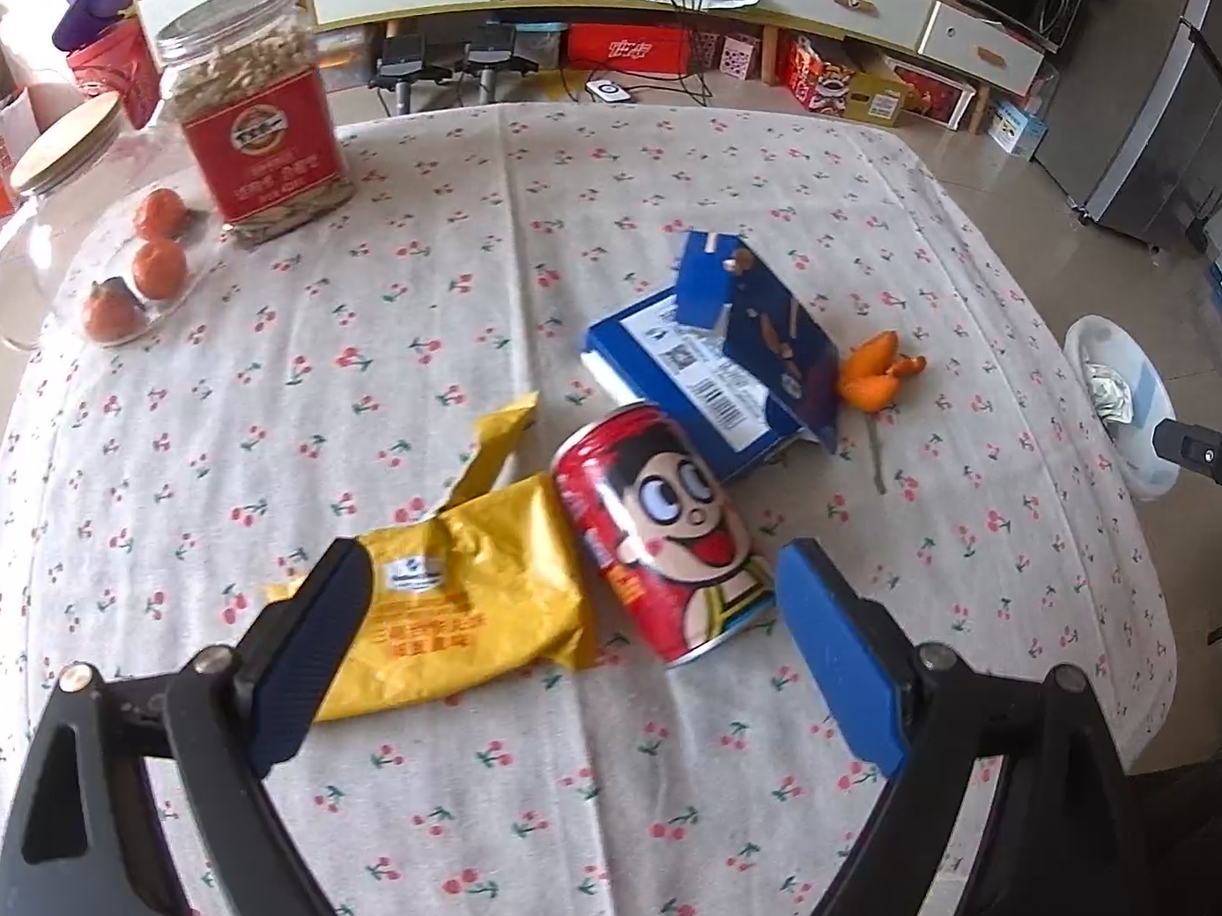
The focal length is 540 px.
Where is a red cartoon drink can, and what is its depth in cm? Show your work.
Position in the image: (650, 512)
Endpoints: (601, 568), (722, 489)
Size in pixels = √((722 − 601)² + (568 − 489)²) = 145 px
Actual size ≈ 4.9 cm
Depth = focal length × actual size / size in pixels = 540 × 4.9 / 145 = 18.2 cm
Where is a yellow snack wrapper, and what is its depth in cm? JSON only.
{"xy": [479, 591], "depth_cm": 18.6}
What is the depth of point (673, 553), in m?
0.164
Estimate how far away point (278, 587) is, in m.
0.186
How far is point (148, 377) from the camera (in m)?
0.237
